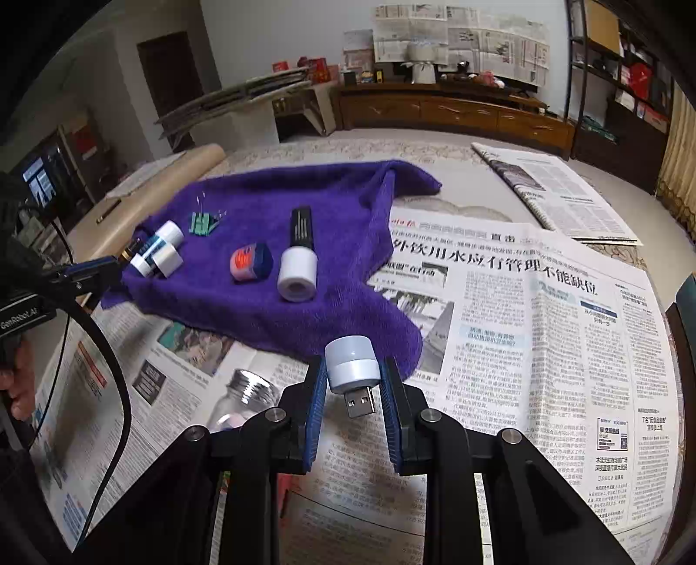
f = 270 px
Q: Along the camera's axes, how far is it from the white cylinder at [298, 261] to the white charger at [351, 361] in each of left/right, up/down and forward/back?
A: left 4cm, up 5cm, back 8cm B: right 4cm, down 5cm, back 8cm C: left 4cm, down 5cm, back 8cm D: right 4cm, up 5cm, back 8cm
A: B
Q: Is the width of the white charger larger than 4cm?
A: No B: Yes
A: A
